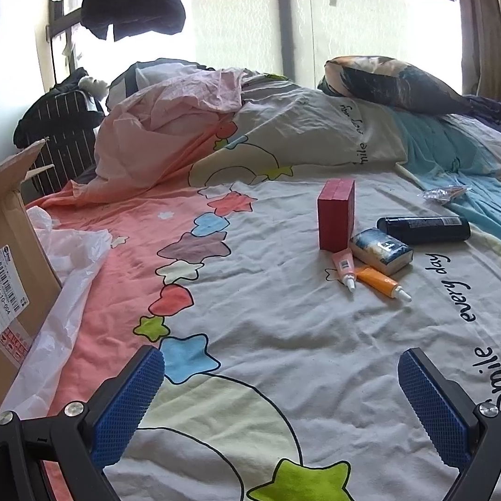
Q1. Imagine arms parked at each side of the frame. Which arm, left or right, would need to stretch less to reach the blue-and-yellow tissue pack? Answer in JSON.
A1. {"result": "right"}

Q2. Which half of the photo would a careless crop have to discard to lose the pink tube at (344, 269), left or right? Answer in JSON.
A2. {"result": "right"}

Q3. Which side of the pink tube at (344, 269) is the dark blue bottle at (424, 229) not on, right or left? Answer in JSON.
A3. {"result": "left"}

